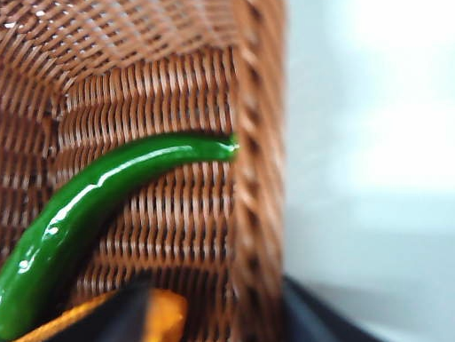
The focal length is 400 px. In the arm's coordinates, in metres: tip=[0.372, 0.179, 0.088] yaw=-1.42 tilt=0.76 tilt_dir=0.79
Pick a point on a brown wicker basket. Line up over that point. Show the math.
Brown wicker basket: at (50, 78)
Spot straight below the gripper: (283, 296)
Error right in the image: about -0.129 m
Error up in the image: about 0.123 m
Image right, in the arm's axes = (cos(yaw), sin(yaw)) = (cos(-1.42), sin(-1.42)) = (0.150, -0.989)
Image up, in the arm's axes = (-sin(yaw), cos(yaw)) = (0.989, 0.150)
Move = error right * image right + error up * image up = -0.129 * (0.150, -0.989) + 0.123 * (0.989, 0.150) = (0.102, 0.146) m
Target = tip + move = (0.372, 0.179) + (0.102, 0.146) = (0.474, 0.325) m
Length of the move = sqrt(0.102^2 + 0.146^2) = 0.178 m
Lined up to begin with (within 0.02 m)? 0.178 >= 0.02, so no
